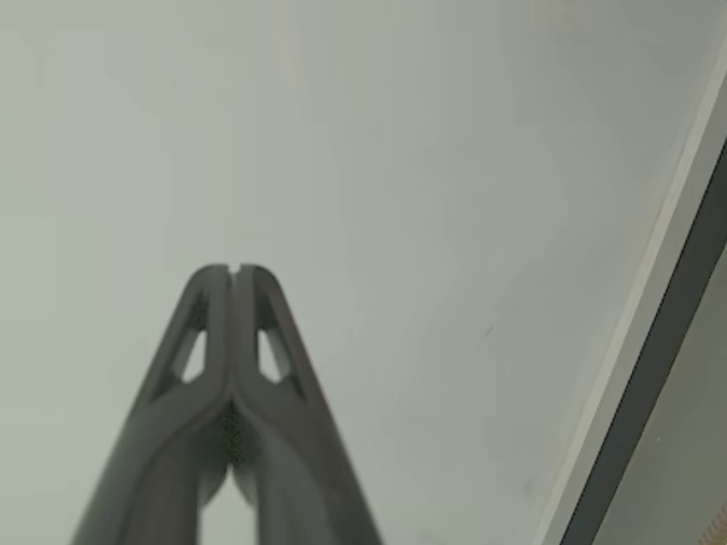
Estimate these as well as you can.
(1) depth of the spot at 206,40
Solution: 0.523m.
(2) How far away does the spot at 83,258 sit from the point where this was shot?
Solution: Maybe 0.587m.
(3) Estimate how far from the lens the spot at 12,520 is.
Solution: Looks like 0.713m.
